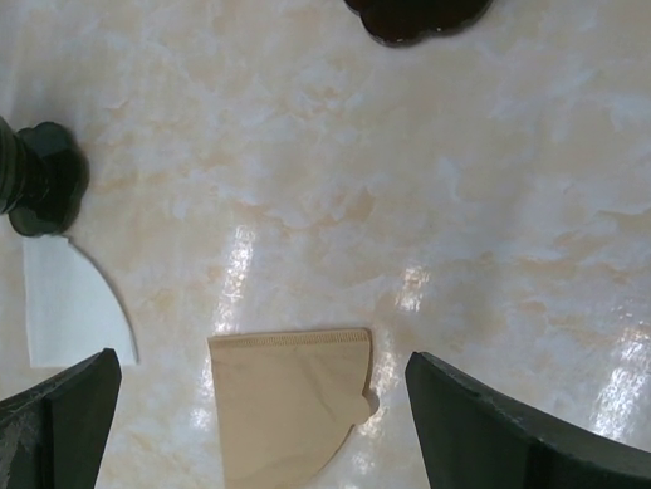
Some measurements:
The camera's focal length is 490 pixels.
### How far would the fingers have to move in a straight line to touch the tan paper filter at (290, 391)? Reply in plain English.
Distance from the fingertips to the tan paper filter at (290, 391): 18 cm.

